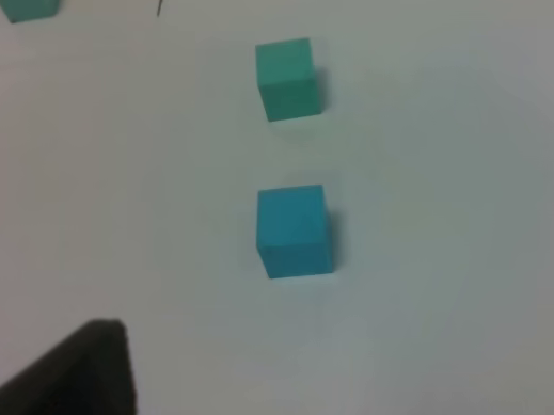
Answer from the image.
The z-distance from the camera to the blue cube at (293, 229) is 37.0 cm.
The teal-green cube at (285, 72) sits 35.9 cm from the gripper's fingertips.
To grasp the blue cube at (293, 229), the jaws have to slide left.
